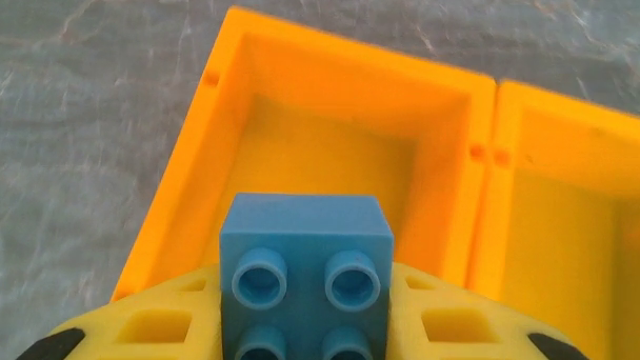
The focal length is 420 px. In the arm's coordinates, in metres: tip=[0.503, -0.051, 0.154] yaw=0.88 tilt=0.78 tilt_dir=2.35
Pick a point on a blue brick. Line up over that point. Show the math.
Blue brick: pixel (305, 243)
Where the gripper would land: (303, 286)
Gap right in the image ≈ -0.001 m
Gap up in the image ≈ 0.008 m
Image right, in the arm's axes = (cos(yaw), sin(yaw)) = (cos(0.88), sin(0.88)) = (0.637, 0.771)
Image up, in the arm's axes = (-sin(yaw), cos(yaw)) = (-0.771, 0.637)
Move = gap right * image right + gap up * image up = -0.001 * (0.637, 0.771) + 0.008 * (-0.771, 0.637) = (-0.007, 0.004) m
New position = tip + move = (0.503, -0.051) + (-0.007, 0.004) = (0.496, -0.047) m
Length of the move = sqrt((-0.007)^2 + 0.004^2) = 0.008 m
Lined up to begin with (within 0.02 m)? 0.008 < 0.02, so yes
